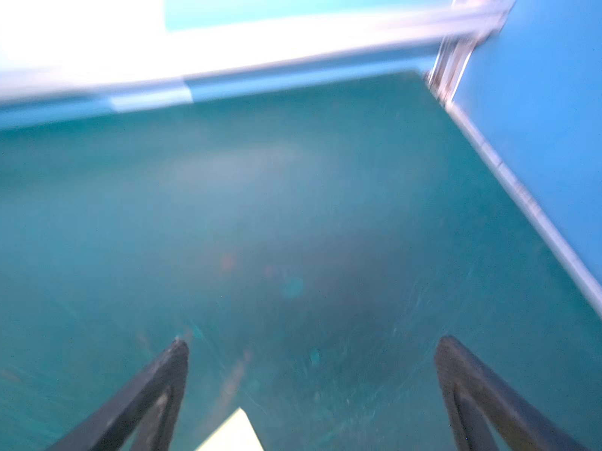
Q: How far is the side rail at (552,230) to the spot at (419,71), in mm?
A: Close to 287 millimetres.
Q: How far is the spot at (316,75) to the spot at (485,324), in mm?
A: Close to 368 millimetres.
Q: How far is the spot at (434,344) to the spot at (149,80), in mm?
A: Close to 431 millimetres.
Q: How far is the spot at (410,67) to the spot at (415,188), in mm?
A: Close to 244 millimetres.
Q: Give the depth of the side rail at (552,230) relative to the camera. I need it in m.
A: Roughly 0.245 metres from the viewpoint.
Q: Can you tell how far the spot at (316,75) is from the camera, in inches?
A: I'd say 15.2 inches.
